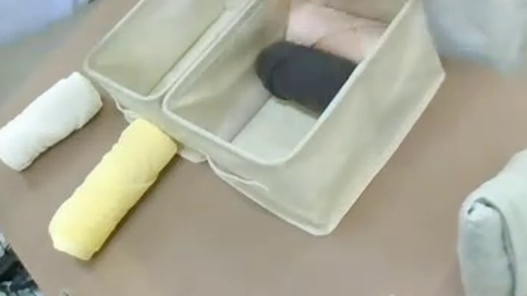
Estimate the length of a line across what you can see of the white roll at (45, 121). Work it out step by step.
Actual span ≈ 8.0 cm
Opposite edges: (31, 104), (59, 139)
Span in the image = √((59 − 31)² + (139 − 104)²) = 45 px
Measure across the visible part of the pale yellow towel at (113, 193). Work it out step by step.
Actual span ≈ 7.5 cm
Opposite edges: (89, 173), (130, 207)
Span in the image = √((130 − 89)² + (207 − 173)²) = 53 px
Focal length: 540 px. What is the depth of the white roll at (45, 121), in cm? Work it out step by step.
Depth = focal length × actual span ÷ span in the image = 540 × 8.0 ÷ 45 = 96.0 cm
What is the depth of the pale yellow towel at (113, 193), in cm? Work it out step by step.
Depth = focal length × actual span ÷ span in the image = 540 × 7.5 ÷ 53 = 76.4 cm
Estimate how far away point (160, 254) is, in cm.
70.9
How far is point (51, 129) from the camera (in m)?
0.929
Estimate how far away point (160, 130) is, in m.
0.759
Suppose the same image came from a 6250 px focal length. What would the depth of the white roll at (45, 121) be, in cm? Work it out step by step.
Depth = focal length × actual span ÷ span in the image = 6250 × 8.0 ÷ 45 = 1111.1 cm
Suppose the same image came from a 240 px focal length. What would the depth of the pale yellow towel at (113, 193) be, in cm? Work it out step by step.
Depth = focal length × actual span ÷ span in the image = 240 × 7.5 ÷ 53 = 34.0 cm
